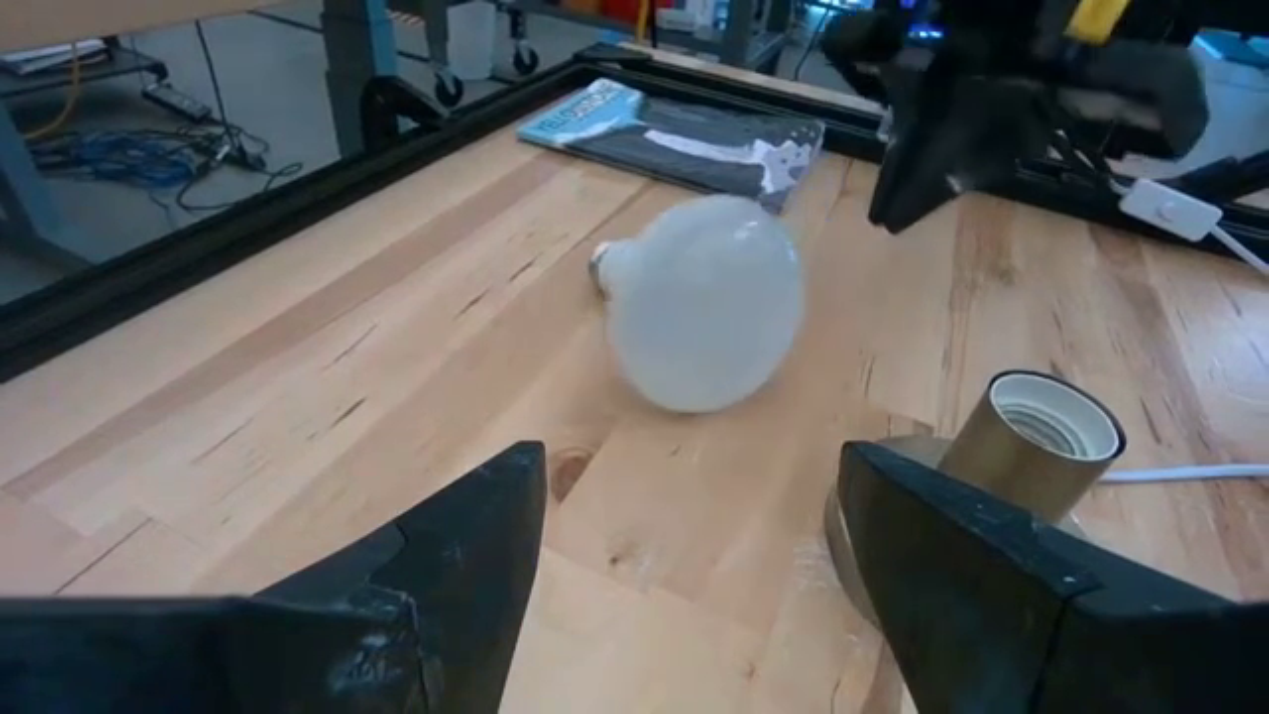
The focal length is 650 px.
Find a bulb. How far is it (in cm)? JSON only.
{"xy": [698, 280], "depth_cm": 25.9}
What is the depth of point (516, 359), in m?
0.31
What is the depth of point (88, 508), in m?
0.22
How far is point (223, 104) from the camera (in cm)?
233.6
